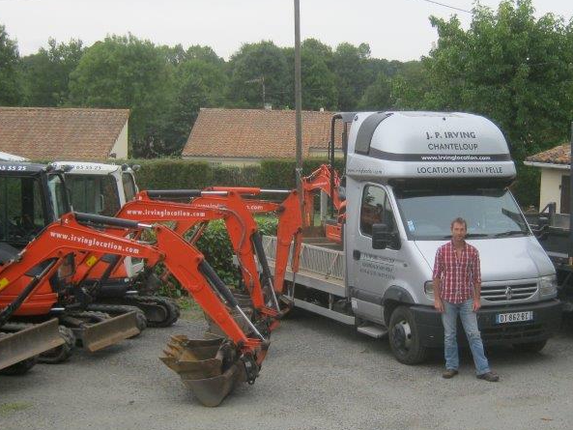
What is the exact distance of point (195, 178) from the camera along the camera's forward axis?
3875 cm

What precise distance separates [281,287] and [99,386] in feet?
12.9

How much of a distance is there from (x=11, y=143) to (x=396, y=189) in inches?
1563

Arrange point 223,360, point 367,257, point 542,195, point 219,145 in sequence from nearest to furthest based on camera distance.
point 223,360, point 367,257, point 542,195, point 219,145

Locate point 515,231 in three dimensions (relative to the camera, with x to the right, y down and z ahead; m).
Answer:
(3.01, 0.22, 11.48)

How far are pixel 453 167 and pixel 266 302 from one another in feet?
10.2

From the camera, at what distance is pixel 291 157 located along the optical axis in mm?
56298

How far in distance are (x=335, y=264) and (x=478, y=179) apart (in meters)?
2.42

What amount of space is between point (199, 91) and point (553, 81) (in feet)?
170

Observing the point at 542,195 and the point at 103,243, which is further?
the point at 542,195

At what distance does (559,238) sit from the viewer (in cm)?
1245

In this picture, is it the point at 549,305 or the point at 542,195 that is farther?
the point at 542,195

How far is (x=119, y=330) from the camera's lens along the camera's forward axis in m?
12.0

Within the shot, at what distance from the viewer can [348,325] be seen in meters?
13.4

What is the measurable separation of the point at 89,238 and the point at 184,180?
94.1 ft

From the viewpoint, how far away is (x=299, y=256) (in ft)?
44.4

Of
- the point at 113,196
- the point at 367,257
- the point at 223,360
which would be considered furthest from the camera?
the point at 113,196

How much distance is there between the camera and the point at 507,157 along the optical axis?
464 inches

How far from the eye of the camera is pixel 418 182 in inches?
450

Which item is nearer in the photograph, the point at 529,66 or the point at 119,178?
the point at 119,178

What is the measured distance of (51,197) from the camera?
12.9 metres

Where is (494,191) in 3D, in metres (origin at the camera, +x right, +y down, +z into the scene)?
(2.81, -0.31, 11.83)

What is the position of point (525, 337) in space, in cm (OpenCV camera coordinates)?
(292, 150, 1067)
